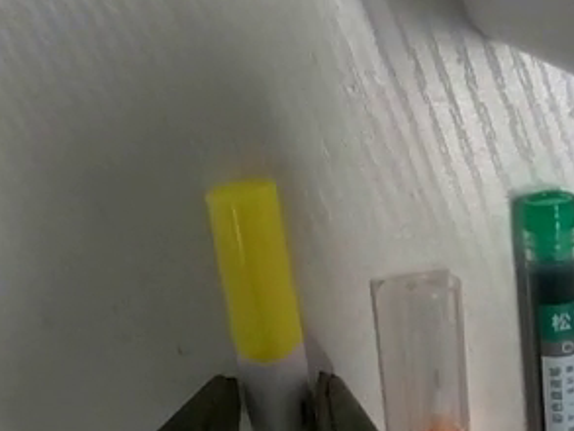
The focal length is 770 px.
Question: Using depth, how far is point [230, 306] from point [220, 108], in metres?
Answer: 0.03 metres

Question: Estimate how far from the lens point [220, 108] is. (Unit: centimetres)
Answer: 13 centimetres

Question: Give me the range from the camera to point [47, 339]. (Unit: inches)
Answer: 6 inches

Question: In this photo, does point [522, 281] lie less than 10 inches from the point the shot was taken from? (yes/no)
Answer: yes

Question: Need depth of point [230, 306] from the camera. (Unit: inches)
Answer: 5 inches

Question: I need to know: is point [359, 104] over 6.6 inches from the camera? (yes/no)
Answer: no

